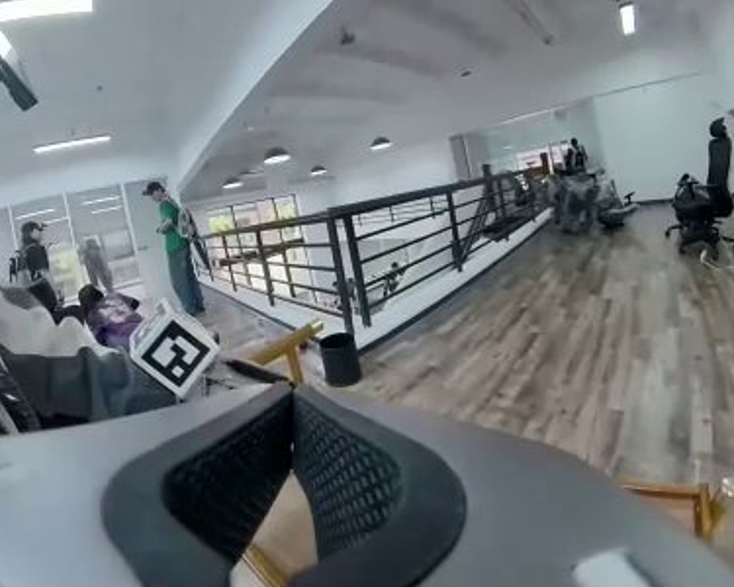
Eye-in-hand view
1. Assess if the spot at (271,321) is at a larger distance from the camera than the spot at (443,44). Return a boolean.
False
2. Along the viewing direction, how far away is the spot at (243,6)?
1.68 metres.
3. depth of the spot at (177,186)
4.56 metres.
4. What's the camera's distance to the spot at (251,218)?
5.79 metres.
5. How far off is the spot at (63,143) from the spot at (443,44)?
6.47 metres.
